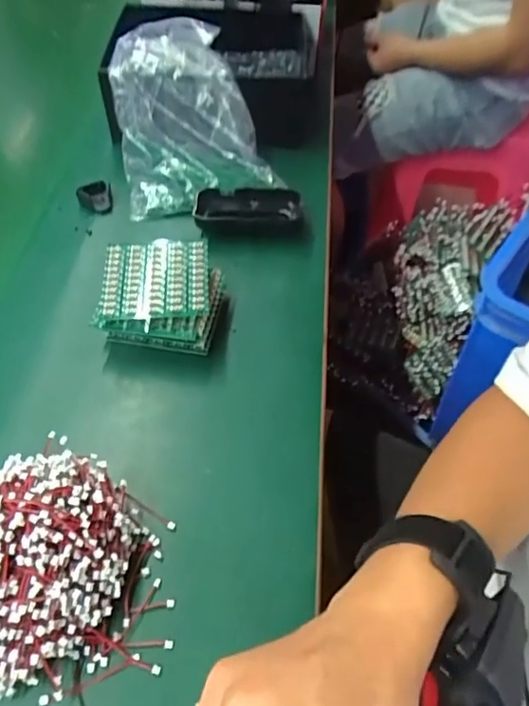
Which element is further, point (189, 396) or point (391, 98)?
point (391, 98)

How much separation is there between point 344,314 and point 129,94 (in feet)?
1.555

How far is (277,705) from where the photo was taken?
19.1cm

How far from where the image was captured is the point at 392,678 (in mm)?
212

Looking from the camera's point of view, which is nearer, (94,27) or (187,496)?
(187,496)

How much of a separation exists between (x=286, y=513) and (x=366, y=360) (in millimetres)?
554

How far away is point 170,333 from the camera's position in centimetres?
44.2

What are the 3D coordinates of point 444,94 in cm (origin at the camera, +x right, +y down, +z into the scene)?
(35.0, -50.4, 105.8)

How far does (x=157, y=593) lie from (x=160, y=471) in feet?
0.276

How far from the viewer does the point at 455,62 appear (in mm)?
1279

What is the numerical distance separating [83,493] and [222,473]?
10.3 cm

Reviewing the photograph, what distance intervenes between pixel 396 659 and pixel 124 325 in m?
0.317

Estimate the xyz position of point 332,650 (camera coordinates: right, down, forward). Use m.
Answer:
(0.027, 0.117, 0.213)

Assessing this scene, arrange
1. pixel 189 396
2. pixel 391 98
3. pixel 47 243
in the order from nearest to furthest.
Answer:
pixel 189 396, pixel 47 243, pixel 391 98

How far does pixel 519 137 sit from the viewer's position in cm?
126.4

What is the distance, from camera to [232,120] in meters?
0.587

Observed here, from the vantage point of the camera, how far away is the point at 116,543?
341 mm

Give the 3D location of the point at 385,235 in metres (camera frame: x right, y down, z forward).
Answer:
(0.237, -0.229, 1.063)

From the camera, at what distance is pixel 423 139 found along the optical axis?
1123mm

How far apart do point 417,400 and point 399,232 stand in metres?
0.355

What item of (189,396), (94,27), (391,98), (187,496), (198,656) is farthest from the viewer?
(391,98)

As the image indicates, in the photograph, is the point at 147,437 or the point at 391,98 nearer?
the point at 147,437

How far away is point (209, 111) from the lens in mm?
592
